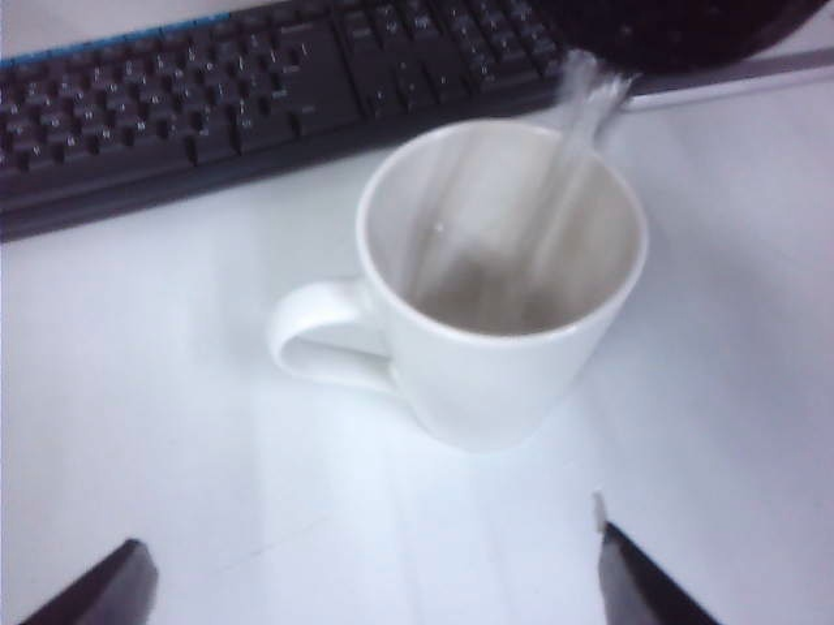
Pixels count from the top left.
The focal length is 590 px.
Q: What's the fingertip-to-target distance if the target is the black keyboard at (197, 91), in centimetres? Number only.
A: 33.1
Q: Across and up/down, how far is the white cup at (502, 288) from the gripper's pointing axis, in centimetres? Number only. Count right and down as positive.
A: 4.1, 3.8
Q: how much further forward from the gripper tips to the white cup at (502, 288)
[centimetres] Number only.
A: 17.0
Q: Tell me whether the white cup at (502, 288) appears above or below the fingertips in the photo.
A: above
